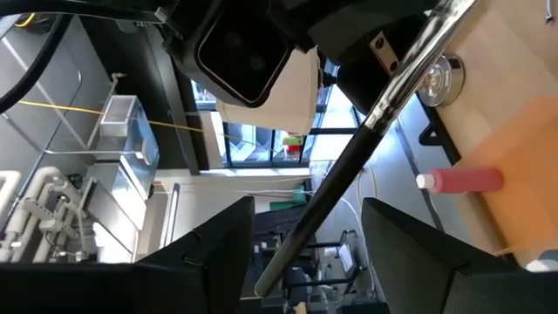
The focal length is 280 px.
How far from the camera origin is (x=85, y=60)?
304.7 cm

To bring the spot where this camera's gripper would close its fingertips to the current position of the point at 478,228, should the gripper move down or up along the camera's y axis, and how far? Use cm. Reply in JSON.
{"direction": "down", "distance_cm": 11.8}

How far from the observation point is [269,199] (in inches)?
217.16

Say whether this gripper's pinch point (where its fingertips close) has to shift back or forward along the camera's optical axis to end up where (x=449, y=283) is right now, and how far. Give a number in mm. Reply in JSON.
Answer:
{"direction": "back", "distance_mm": 51}

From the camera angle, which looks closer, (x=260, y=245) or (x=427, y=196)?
(x=427, y=196)

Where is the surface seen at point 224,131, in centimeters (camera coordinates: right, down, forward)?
(-94.2, -47.2, 466.4)

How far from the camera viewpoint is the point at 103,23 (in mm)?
3010

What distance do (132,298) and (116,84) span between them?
4.185m

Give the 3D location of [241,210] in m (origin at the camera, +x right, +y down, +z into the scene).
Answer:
(-0.013, 0.016, 0.091)

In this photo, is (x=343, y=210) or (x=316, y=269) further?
(x=316, y=269)

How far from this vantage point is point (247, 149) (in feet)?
16.619

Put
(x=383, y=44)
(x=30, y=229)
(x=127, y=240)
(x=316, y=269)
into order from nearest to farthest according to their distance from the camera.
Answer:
(x=383, y=44) < (x=30, y=229) < (x=127, y=240) < (x=316, y=269)

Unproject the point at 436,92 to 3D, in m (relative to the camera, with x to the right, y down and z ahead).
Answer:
(0.380, -0.165, 0.689)

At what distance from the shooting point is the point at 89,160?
2933 mm

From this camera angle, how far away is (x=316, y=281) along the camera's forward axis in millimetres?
3418

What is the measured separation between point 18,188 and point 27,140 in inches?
16.89

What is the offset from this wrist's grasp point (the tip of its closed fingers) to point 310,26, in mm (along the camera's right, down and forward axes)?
(4, -84, 28)

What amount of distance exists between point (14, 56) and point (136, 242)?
2.268 m

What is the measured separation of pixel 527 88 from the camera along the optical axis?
505mm

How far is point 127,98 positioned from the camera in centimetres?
344.9

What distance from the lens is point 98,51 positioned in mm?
3254

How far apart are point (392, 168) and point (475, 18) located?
2166mm

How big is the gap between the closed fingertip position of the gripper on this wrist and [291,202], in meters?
5.537

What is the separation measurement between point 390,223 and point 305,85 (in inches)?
19.81

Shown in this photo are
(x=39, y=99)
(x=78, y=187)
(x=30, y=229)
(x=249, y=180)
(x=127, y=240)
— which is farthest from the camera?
(x=249, y=180)

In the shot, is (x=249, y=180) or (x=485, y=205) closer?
(x=485, y=205)

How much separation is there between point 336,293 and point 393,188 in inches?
69.01
